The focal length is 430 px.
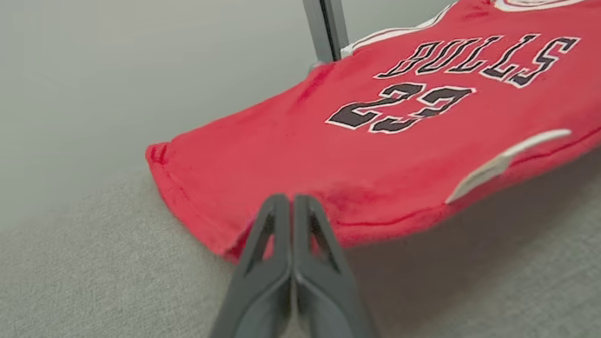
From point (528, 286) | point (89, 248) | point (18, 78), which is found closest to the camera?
point (528, 286)

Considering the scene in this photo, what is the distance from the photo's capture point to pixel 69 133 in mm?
674

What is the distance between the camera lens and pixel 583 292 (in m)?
0.189

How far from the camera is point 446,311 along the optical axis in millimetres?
198

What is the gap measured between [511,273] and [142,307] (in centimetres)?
20.5

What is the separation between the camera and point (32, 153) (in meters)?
0.668

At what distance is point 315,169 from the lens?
0.883 feet

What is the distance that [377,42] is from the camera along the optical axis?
0.422 metres

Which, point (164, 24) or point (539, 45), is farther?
point (164, 24)

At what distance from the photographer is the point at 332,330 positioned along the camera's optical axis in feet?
0.223

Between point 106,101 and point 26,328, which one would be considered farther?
point 106,101

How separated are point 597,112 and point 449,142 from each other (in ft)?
0.253

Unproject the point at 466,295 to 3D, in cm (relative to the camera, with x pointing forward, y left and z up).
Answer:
(20.1, -7.9, -6.1)

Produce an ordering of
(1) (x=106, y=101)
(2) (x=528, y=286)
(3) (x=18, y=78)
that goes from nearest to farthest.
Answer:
(2) (x=528, y=286) < (3) (x=18, y=78) < (1) (x=106, y=101)

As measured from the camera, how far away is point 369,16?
2.505 ft

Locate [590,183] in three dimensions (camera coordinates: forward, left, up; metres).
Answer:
(0.230, -0.159, -0.008)

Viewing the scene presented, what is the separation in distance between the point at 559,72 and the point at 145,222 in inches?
12.28

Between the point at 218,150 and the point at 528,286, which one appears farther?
the point at 218,150

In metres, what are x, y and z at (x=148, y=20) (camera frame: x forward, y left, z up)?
(0.638, 0.226, 0.222)

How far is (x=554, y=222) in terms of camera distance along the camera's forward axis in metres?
0.218

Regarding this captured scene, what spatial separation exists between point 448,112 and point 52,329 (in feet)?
0.958

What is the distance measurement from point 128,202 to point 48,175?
0.432 m

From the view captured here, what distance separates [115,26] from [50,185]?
0.289 meters
